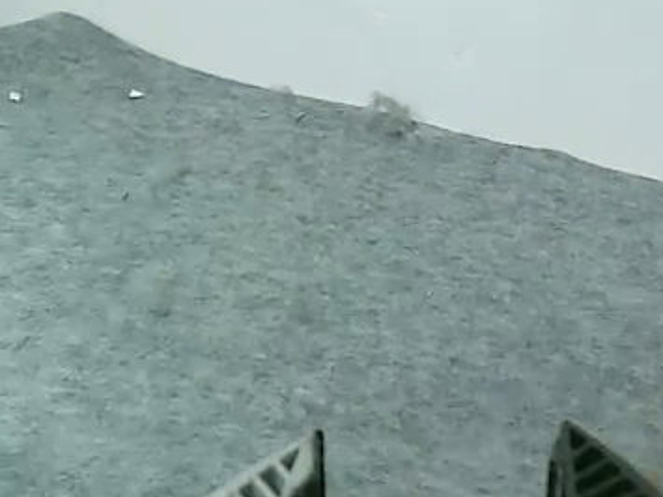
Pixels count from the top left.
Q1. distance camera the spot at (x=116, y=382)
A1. About 0.326 m

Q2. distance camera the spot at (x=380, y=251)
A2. About 0.405 m

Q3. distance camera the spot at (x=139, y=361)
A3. About 0.337 m

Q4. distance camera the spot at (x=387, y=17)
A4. About 0.497 m

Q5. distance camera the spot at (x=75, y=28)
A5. About 0.589 m

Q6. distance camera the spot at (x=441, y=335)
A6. About 0.352 m

